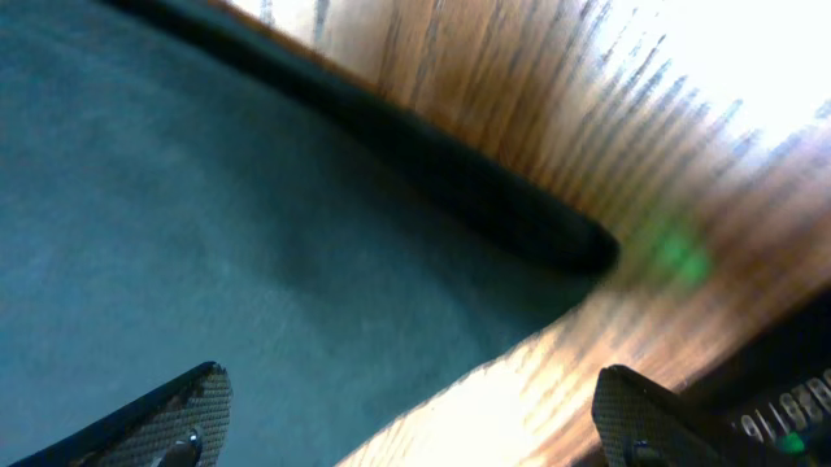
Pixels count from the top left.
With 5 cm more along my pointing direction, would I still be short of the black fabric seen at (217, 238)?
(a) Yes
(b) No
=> (b)
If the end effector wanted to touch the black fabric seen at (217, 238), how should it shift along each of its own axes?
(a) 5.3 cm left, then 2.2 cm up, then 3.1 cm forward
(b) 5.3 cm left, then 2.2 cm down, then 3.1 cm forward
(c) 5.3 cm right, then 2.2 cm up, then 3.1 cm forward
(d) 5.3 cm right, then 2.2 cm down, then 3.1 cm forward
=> (a)
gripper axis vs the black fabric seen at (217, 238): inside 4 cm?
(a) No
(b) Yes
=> (a)
